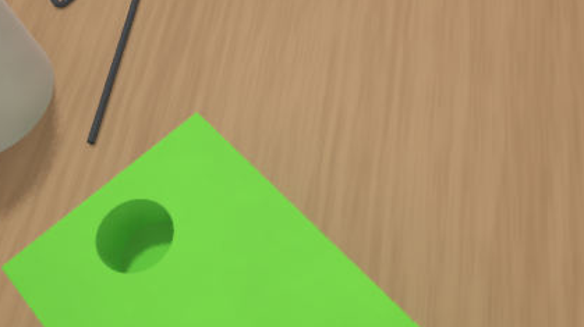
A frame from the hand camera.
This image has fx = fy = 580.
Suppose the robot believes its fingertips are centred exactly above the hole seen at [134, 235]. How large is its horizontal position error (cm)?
10.8
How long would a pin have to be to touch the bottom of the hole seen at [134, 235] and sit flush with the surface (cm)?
3.0
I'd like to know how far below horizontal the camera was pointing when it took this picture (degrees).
62
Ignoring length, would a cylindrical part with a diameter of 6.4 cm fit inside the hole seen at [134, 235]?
no
